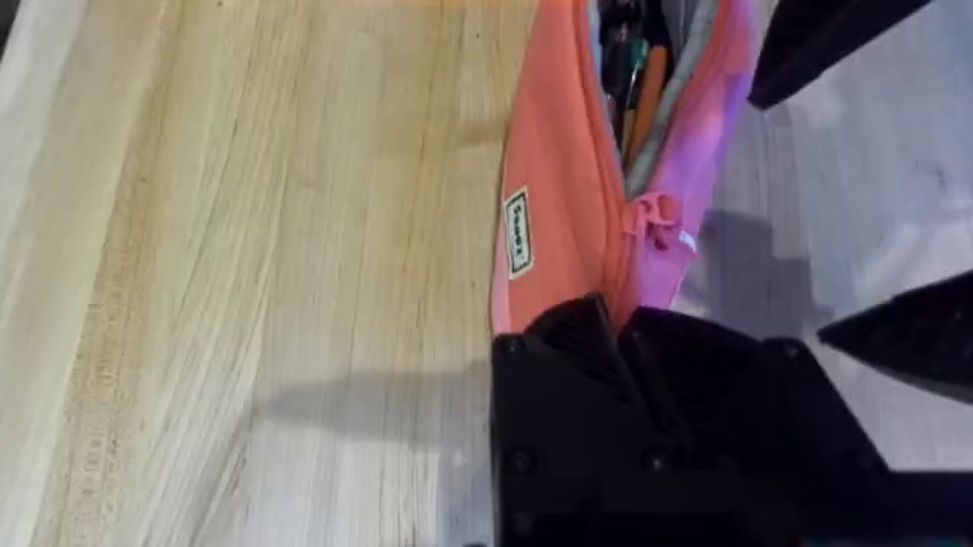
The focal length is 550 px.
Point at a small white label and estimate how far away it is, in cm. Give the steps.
Position in the image: (517, 233)
Edges: (515, 194), (520, 274)
Size in pixels = sqrt((520 - 515)^2 + (274 - 194)^2) = 80 px
True size: about 3.2 cm
Depth = focal length * true size / size in pixels = 550 * 3.2 / 80 = 22.0 cm
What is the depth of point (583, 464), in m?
0.127
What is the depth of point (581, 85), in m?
0.194
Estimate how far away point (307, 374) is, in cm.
26.9
